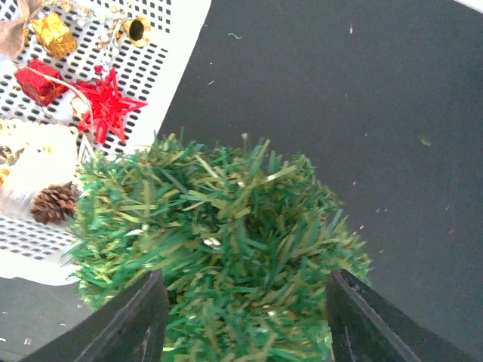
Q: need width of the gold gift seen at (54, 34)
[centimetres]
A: I'd put it at 3.7 centimeters.
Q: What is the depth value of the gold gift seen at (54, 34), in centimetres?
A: It's 34.3 centimeters away.
